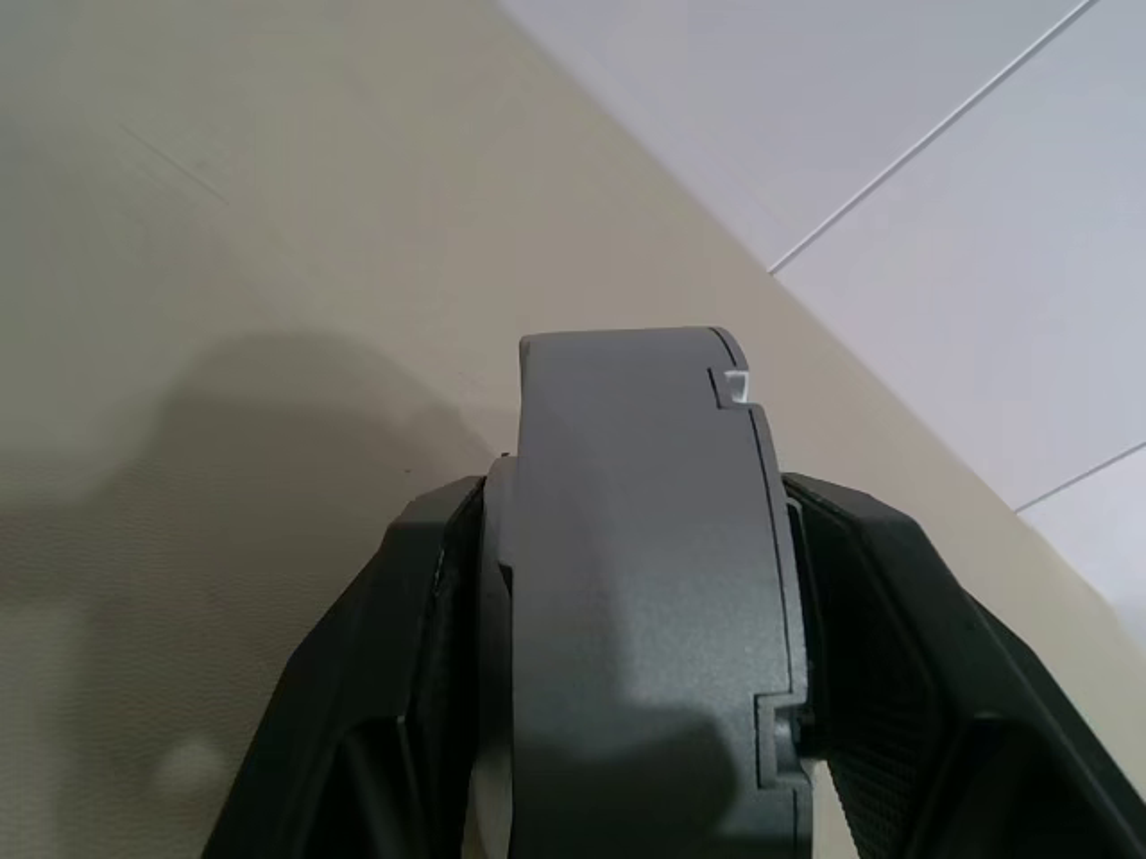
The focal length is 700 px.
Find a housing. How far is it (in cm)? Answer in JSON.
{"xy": [647, 591], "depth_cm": 6.9}
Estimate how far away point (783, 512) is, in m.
0.075
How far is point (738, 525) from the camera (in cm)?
7.3
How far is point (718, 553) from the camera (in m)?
0.071
